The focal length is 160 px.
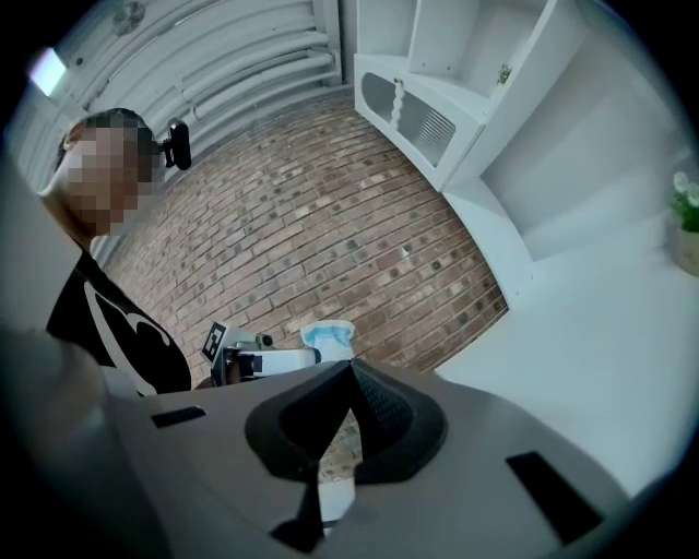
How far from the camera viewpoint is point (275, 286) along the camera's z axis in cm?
60.9

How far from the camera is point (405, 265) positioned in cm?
61.4

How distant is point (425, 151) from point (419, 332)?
66.4 centimetres

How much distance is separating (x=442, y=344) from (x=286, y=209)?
84.7 centimetres

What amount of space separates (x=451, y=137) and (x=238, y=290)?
925 millimetres

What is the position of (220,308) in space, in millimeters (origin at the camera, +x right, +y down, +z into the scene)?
(-558, 133, 595)

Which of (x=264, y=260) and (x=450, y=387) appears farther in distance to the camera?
(x=264, y=260)

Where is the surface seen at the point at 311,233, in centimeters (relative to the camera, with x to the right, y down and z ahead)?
(-15.7, -17.9, 64.5)

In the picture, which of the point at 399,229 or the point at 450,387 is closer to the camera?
the point at 450,387

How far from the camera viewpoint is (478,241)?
484 mm

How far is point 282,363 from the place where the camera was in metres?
0.163

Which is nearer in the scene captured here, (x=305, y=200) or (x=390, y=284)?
(x=390, y=284)

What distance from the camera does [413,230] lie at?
2.101ft

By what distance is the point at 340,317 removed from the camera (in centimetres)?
58.5

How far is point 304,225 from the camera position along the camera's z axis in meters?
0.652

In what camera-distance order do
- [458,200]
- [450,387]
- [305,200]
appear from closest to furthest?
[450,387] → [458,200] → [305,200]

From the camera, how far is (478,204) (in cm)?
50.9

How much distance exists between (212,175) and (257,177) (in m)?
0.377

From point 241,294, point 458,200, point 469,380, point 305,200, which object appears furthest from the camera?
point 305,200

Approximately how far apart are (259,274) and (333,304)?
1.068 feet

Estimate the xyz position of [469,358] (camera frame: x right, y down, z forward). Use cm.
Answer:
(33.6, 23.1, 38.3)

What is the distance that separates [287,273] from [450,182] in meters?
0.689

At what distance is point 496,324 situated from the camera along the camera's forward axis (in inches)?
17.09
